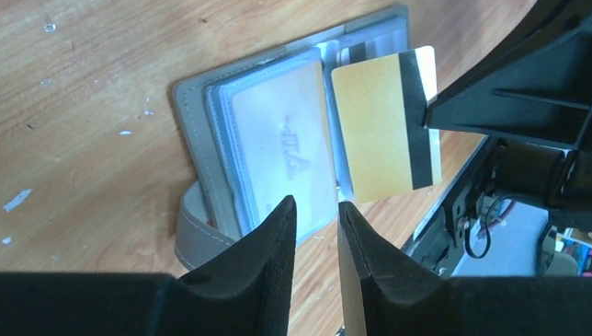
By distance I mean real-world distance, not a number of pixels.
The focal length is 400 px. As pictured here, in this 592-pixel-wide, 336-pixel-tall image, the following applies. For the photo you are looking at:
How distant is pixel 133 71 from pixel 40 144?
38 millimetres

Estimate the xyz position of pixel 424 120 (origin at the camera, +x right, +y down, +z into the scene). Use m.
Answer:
(0.070, -0.026, 0.213)

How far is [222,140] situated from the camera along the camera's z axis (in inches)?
6.43

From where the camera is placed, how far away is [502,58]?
19.6 centimetres

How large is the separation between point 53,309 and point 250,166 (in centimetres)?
14.2

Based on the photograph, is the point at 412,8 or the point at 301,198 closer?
the point at 301,198

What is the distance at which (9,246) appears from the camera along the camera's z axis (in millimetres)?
130

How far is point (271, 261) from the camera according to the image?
89 millimetres

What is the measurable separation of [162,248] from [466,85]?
0.545 feet

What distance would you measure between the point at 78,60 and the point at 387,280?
116 millimetres

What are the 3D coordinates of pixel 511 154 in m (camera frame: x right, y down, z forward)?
(0.219, -0.014, 0.389)

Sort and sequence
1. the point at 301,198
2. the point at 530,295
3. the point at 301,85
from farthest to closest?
1. the point at 301,198
2. the point at 301,85
3. the point at 530,295

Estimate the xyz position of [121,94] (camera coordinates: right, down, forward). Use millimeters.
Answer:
(-61, -26, 141)

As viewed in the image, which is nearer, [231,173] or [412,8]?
[231,173]

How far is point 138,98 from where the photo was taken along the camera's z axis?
14.5 centimetres

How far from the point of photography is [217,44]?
0.161 m

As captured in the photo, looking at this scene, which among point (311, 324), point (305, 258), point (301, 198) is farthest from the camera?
point (311, 324)

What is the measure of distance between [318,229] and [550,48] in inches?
5.95

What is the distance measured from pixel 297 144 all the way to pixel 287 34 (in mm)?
52

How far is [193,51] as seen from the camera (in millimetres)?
155

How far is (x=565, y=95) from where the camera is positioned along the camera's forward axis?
0.651 feet

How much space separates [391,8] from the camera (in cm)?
23.0

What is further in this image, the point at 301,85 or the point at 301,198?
the point at 301,198
